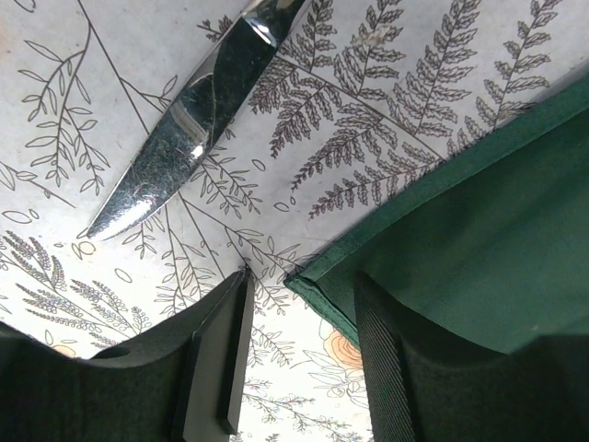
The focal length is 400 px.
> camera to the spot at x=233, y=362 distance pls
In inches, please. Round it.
4 inches
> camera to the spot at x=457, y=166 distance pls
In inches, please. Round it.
5 inches
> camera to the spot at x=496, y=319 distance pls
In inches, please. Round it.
6 inches
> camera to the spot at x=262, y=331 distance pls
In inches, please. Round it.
7 inches
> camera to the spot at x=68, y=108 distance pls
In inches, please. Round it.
4 inches
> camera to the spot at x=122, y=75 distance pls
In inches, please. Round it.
4 inches
